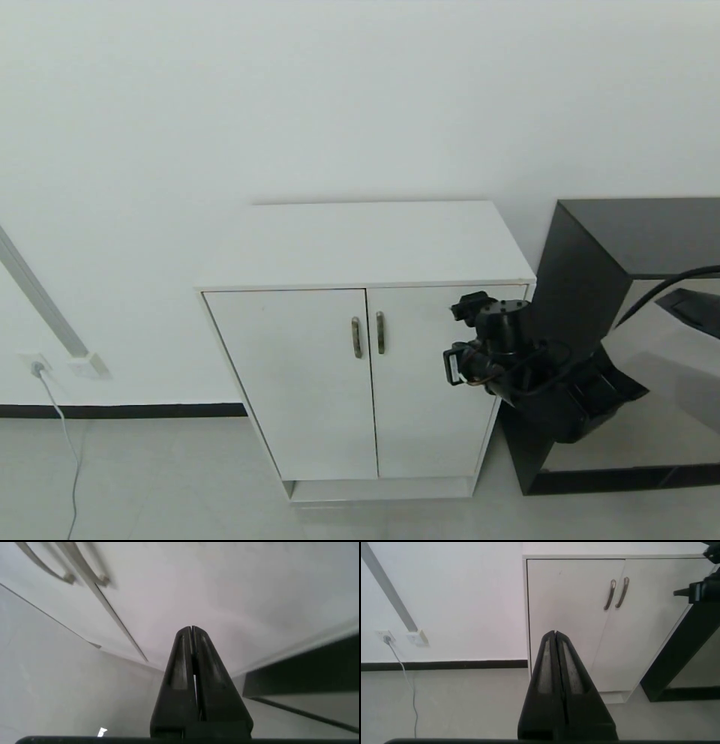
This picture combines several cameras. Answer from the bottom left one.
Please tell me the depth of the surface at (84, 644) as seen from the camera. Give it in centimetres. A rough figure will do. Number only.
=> 96
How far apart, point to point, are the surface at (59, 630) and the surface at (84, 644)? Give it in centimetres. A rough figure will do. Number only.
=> 15
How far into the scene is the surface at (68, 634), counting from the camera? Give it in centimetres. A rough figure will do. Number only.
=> 96
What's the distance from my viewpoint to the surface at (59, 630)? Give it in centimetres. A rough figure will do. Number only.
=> 95
